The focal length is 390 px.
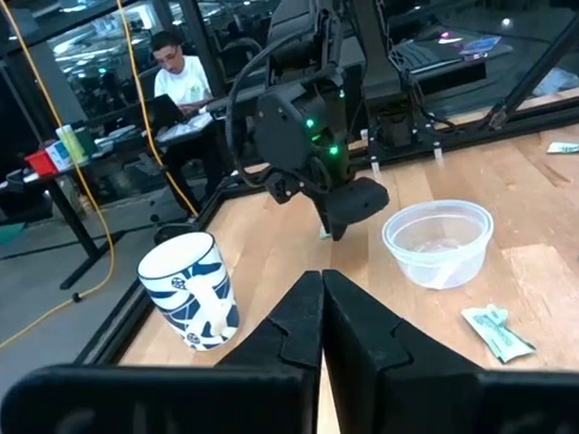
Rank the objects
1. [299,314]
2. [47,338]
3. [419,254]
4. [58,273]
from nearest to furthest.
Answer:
[299,314] < [419,254] < [47,338] < [58,273]

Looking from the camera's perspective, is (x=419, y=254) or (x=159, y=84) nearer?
(x=419, y=254)

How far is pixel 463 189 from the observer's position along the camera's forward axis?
0.550 metres

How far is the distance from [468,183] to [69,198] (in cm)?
349.2

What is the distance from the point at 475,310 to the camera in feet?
1.142

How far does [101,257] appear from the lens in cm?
288.7

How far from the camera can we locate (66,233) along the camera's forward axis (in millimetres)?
3633

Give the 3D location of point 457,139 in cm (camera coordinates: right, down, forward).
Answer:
(28.4, -13.2, 67.0)

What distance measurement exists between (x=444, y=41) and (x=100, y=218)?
3.012 metres

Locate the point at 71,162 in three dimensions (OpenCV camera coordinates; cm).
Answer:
(-122.6, -30.9, 214.4)

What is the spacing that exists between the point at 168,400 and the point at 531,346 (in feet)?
1.129

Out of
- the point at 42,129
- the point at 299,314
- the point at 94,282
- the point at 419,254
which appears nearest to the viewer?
the point at 299,314

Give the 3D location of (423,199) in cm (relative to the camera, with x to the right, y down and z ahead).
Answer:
(18.9, -2.5, 55.9)

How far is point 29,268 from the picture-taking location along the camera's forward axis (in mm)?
3156

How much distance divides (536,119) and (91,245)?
9.743 feet

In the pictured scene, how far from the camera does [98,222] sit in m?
3.449

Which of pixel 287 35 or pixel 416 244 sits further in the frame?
pixel 416 244

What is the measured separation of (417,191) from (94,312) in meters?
2.169

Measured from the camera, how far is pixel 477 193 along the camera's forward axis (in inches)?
20.90

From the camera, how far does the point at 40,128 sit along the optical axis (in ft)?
11.372

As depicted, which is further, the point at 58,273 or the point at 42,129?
the point at 42,129

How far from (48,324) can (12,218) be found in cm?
236.4

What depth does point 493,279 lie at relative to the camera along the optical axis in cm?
38.3
